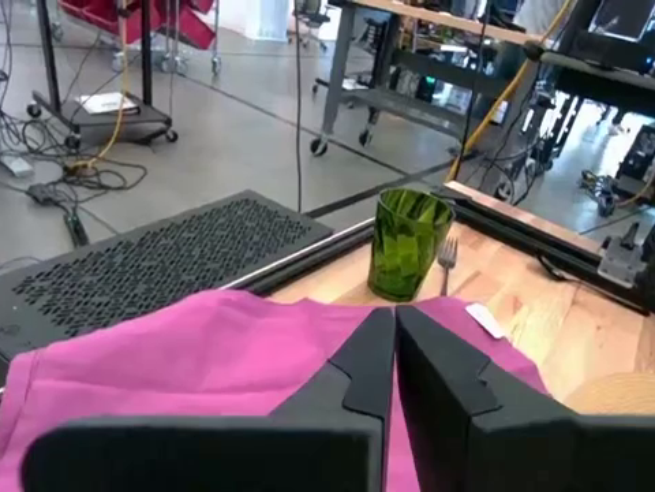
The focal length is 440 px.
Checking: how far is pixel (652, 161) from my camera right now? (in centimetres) About 329cm.
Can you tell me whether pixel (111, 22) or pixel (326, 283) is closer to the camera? Pixel (326, 283).
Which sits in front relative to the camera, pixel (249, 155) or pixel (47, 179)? Pixel (47, 179).
